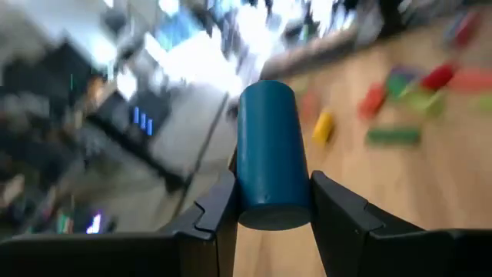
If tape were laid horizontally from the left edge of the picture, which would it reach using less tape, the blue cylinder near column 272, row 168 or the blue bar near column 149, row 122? the blue bar
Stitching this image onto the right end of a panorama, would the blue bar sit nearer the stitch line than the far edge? yes
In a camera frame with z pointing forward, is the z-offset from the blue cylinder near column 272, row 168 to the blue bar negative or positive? positive
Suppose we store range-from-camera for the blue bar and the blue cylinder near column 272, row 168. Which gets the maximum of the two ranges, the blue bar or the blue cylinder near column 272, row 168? the blue bar
